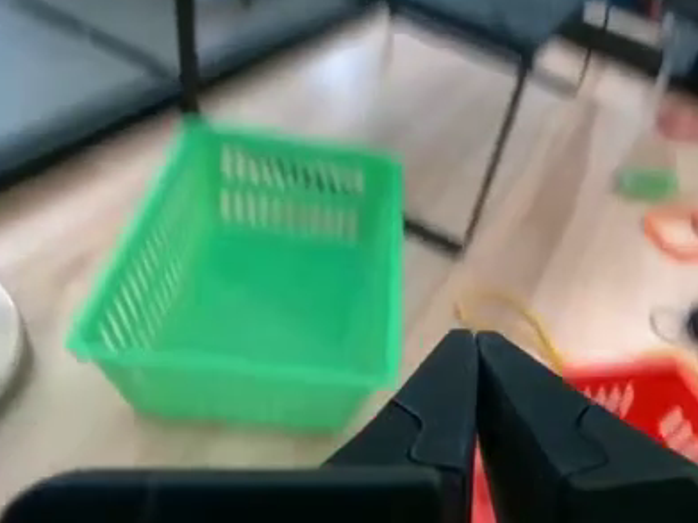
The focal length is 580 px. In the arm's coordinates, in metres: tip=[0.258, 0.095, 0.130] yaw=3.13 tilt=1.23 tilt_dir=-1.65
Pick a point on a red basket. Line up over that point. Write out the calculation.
Red basket: at (647, 390)
Going straight down, the gripper lands: below the picture
Error right in the picture ≈ 0.103 m
Error up in the picture ≈ 0.082 m
Picture right, in the arm's axes = (cos(yaw), sin(yaw)) = (cos(3.13), sin(3.13)) = (-1.000, 0.012)
Picture up, in the arm's axes = (-sin(yaw), cos(yaw)) = (-0.012, -1.000)
Move = error right * picture right + error up * picture up = 0.103 * (-1.000, 0.012) + 0.082 * (-0.012, -1.000) = (-0.104, -0.081) m
Target = tip + move = (0.258, 0.095) + (-0.104, -0.081) = (0.154, 0.014) m
Distance to move = sqrt((-0.104)^2 + (-0.081)^2) = 0.132 m
Already lined up (within 0.02 m)? 0.132 >= 0.02, so no
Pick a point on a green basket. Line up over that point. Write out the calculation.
Green basket: at (238, 323)
Going straight down, the gripper lands: below the picture
Error right in the picture ≈ -0.079 m
Error up in the picture ≈ 0.124 m
Picture right, in the arm's axes = (cos(yaw), sin(yaw)) = (cos(3.13), sin(3.13)) = (-1.000, 0.012)
Picture up, in the arm's axes = (-sin(yaw), cos(yaw)) = (-0.012, -1.000)
Move = error right * picture right + error up * picture up = -0.079 * (-1.000, 0.012) + 0.124 * (-0.012, -1.000) = (0.078, -0.125) m
Target = tip + move = (0.258, 0.095) + (0.078, -0.125) = (0.336, -0.030) m
Distance to move = sqrt(0.078^2 + (-0.125)^2) = 0.147 m
Already lined up (within 0.02 m)? 0.147 >= 0.02, so no
